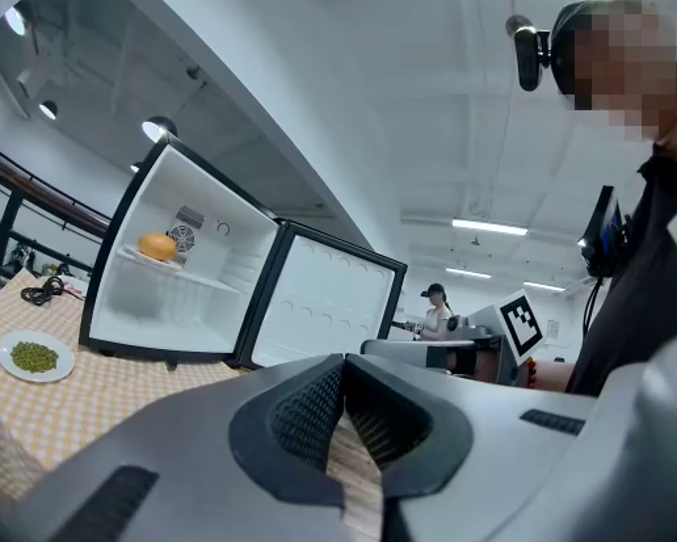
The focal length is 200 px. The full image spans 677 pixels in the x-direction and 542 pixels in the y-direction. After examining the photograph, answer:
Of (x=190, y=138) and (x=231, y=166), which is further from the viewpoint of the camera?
(x=231, y=166)

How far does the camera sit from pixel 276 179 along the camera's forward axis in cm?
379.7

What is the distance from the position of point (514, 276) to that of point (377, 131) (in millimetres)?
5199

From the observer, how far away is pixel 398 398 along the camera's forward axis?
6.9cm

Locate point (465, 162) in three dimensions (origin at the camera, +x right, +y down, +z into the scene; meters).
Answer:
(2.023, -1.708, 2.550)

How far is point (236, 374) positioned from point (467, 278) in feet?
20.518

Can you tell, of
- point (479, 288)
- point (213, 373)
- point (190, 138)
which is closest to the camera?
point (213, 373)

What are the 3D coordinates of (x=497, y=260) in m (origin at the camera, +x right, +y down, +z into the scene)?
(4.178, -0.210, 4.359)

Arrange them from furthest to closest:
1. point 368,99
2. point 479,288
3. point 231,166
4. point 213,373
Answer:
point 479,288 > point 231,166 > point 368,99 > point 213,373

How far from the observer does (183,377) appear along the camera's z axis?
1.235ft

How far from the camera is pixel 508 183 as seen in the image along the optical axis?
2.498 meters

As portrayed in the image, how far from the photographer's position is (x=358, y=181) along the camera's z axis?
250.7 cm

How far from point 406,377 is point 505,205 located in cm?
442.8

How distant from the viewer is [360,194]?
2599mm

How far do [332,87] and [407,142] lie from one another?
1534 mm

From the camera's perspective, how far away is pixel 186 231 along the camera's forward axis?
1.803 feet

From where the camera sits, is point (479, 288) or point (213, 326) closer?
point (213, 326)

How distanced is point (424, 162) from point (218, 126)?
11.838 feet

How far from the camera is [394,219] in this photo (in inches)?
157.44

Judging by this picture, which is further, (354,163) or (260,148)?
(260,148)

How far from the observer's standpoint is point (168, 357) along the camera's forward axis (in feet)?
1.260

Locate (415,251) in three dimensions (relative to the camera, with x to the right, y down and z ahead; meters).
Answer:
(2.224, -0.553, 5.485)

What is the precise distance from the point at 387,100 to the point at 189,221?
2.892m
